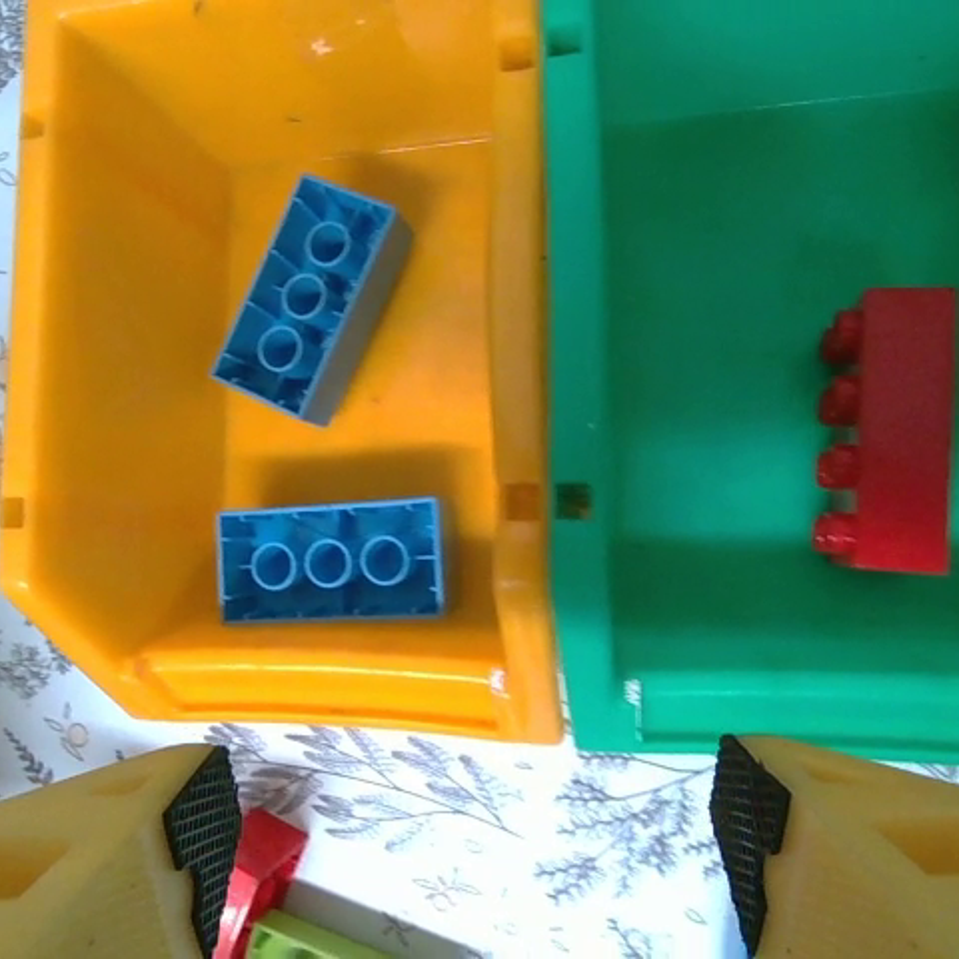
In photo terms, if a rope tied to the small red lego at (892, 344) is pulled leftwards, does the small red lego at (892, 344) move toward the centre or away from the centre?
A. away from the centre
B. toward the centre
B
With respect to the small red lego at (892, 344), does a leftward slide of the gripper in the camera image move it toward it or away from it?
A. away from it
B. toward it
A
